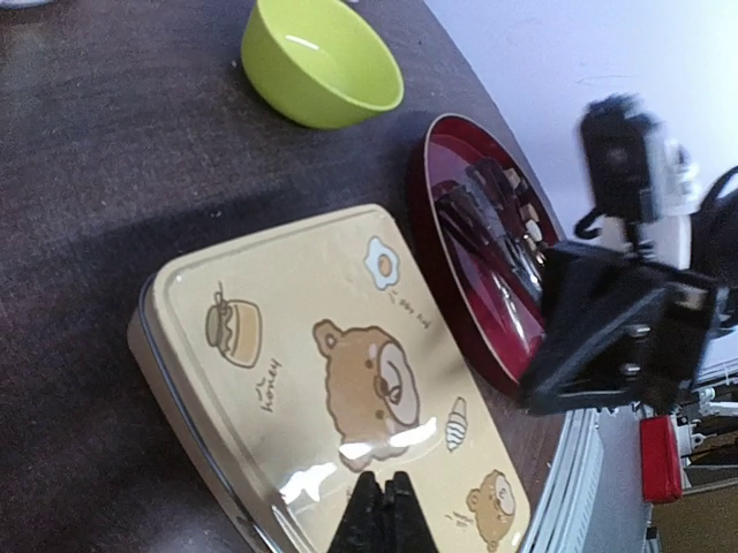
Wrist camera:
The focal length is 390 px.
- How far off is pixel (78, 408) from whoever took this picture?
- That's 4.0 inches.
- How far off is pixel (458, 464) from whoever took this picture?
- That's 6.1 inches.
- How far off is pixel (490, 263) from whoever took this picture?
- That's 12.2 inches.
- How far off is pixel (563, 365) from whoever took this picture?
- That's 5.2 inches.
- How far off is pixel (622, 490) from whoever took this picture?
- That's 18.8 inches.
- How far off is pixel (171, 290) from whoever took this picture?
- That's 3.7 inches.
